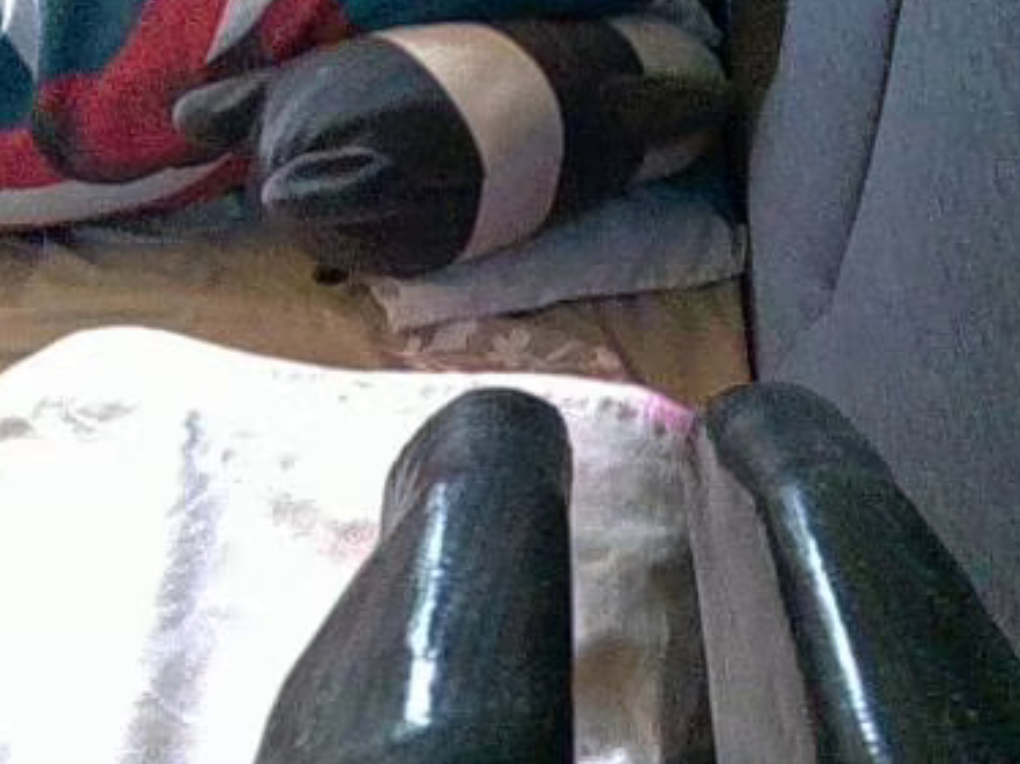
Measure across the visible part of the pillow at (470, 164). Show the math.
Real span ≈ 13.3 cm
Opposite edges: (426, 29), (498, 250)
Span in the image = √((498 − 426)² + (250 − 29)²) = 232 px
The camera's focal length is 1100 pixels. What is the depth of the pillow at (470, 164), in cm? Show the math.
Distance from the camera = focal length × real span ÷ span in the image = 1100 × 13.3 ÷ 232 = 63.1 cm
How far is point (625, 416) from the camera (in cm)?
46.7
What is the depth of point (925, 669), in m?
0.061
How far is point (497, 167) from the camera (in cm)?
62.6
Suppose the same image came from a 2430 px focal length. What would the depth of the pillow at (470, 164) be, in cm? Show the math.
Distance from the camera = focal length × real span ÷ span in the image = 2430 × 13.3 ÷ 232 = 139.3 cm
